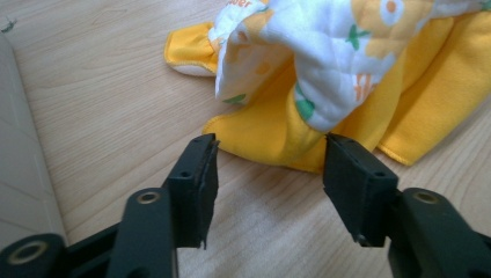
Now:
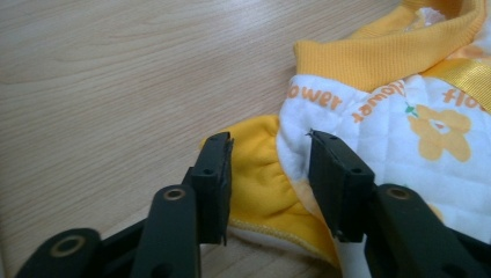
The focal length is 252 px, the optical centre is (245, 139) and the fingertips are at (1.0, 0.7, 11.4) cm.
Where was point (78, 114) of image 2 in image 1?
[101, 101]
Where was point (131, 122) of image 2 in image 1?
[140, 103]
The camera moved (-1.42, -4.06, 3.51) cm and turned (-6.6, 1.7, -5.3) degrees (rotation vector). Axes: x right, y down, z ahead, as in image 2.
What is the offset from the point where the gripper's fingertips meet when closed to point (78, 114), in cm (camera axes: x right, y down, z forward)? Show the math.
Match in image 1: (101, 101)
Lens distortion: small
Without the rotation = (101, 101) rotated by (6.6, -1.7, 5.3) degrees = (92, 55)
Parallax in y = 55 − 114 = -59 px
Pixels from centre = 55 − 139 = -84 px
Depth = (focal length × move down − pixels from centre × move ahead) ÷ parallax = (252 × (-4.06) − (-84) × 3.51) ÷ (-59) = (-1023.12 − (-294.84)) ÷ (-59) = -728.28 ÷ (-59) = 12.3 cm
Right of the camera ≈ -8.3 cm
Down from the camera ≈ -1.2 cm
Offset = (right, down, depth) − fingertips = (-8.3, -1.2, 12.3) − (1.0, 0.7, 11.4) = (-9.3, -1.9, 0.9) cm
Between the fingers? no
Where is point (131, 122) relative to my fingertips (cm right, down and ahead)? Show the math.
Match in image 1: (140, 103)
Lens distortion: small
Without the rotation = (140, 103) rotated by (6.6, -1.7, 5.3) degrees = (134, 62)
Parallax in y = 62 − 122 = -60 px
Pixels from centre = 62 − 139 = -77 px
Depth = (focal length × move down − pixels from centre × move ahead) ÷ parallax = (252 × (-4.06) − (-77) × 3.51) ÷ (-60) = (-1023.12 − (-270.27)) ÷ (-60) = -752.85 ÷ (-60) = 12.5 cm
Right of the camera = (x − centre x) × depth ÷ focal length = (131 − 245) × 12.5 ÷ 252 = -5.7 cm
Down from the camera = (y − centre y) × depth ÷ focal length = (122 − 139) × 12.5 ÷ 252 = -0.8 cm
Offset = (right, down, depth) − fingertips = (-5.7, -0.8, 12.5) − (1.0, 0.7, 11.4) = (-6.7, -1.5, 1.1) cm
Between the fingers? no
